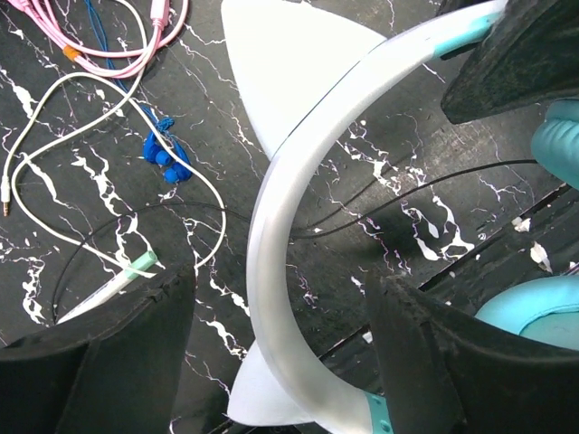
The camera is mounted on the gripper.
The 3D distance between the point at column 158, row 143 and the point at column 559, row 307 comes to 30.0 centimeters.
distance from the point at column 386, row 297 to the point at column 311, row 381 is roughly 5.5 centimeters
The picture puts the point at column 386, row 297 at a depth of 11.3 centimeters.
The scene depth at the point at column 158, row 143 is 33.3 centimeters.
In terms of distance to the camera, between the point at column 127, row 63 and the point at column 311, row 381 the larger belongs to the point at column 127, row 63.
